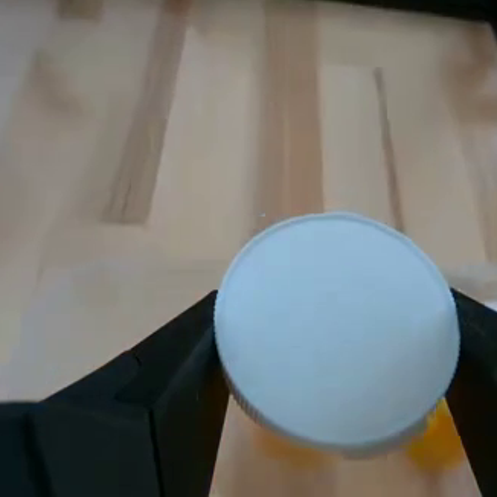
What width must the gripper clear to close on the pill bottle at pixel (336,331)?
Looks like 4.3 cm.
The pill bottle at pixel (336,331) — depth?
The camera is 8.5 cm from the pill bottle at pixel (336,331).
